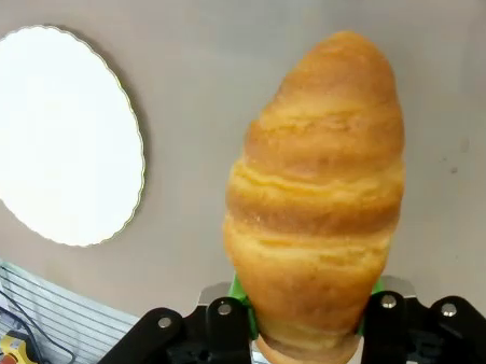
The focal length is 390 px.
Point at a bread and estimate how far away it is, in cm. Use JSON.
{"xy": [318, 180], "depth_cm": 9.5}
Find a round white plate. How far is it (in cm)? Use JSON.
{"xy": [54, 123], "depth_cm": 31.7}
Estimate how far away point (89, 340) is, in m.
0.638
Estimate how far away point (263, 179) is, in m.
0.100
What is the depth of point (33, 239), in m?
0.382
